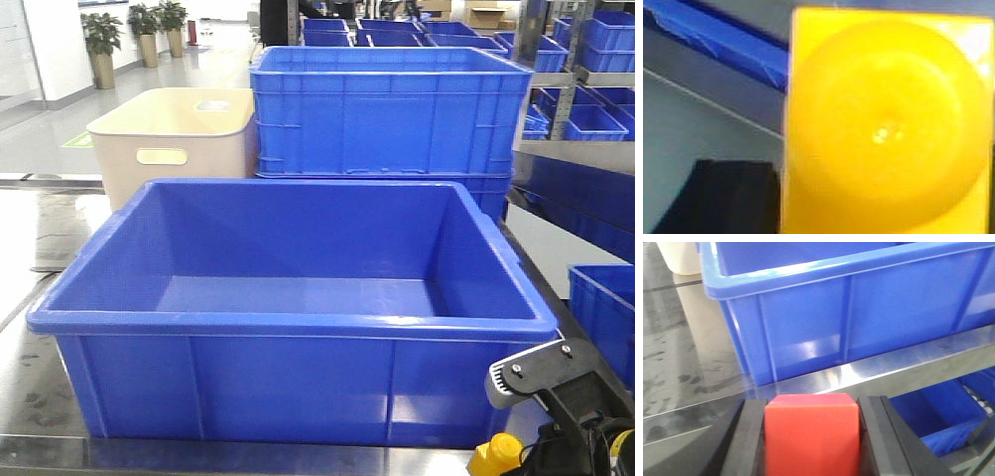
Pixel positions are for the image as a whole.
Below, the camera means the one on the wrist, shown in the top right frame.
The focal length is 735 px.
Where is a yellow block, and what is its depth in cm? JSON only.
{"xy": [889, 191], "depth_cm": 9.2}
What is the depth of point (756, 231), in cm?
9.5
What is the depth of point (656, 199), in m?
1.035
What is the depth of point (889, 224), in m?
0.096
